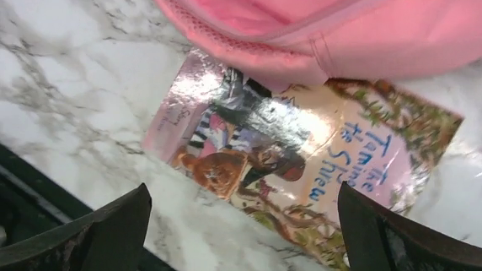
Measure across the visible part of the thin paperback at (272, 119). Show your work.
Physical size ≈ 19.7 cm
Edge pixels: (182, 66), (413, 203)
Apparent size = √((413 − 182)² + (203 − 66)²) = 269 px
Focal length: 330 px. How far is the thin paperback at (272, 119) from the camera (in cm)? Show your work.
Depth = focal length × physical size ÷ apparent size = 330 × 19.7 ÷ 269 = 24.2 cm
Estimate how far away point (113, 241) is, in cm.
11.1
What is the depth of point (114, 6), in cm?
29.1
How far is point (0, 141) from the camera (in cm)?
33.3
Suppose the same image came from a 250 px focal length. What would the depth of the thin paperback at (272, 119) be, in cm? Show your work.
Depth = focal length × physical size ÷ apparent size = 250 × 19.7 ÷ 269 = 18.3 cm
